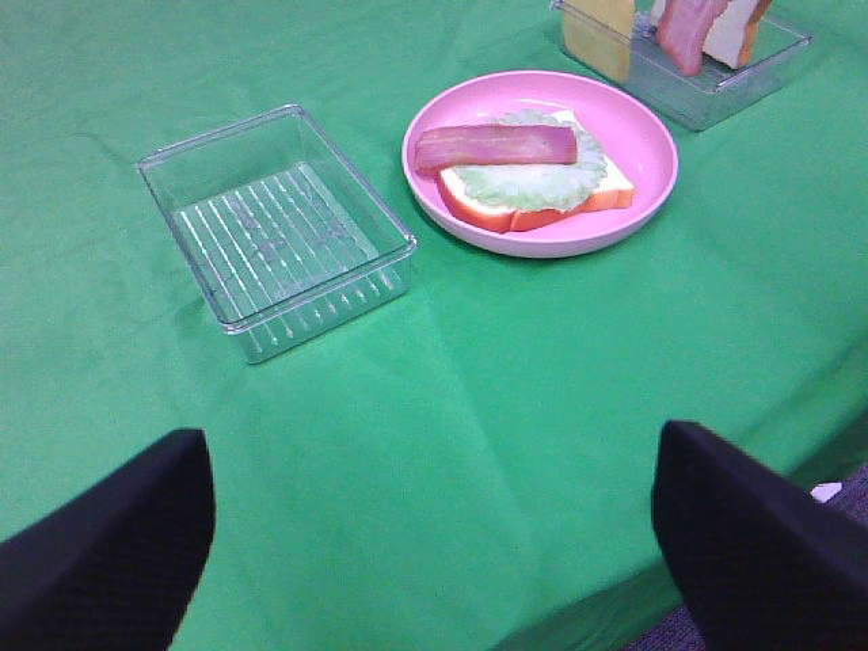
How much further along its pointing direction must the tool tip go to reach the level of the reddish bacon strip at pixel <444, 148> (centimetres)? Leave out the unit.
43.4

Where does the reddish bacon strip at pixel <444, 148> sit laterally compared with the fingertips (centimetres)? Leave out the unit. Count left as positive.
-1.7

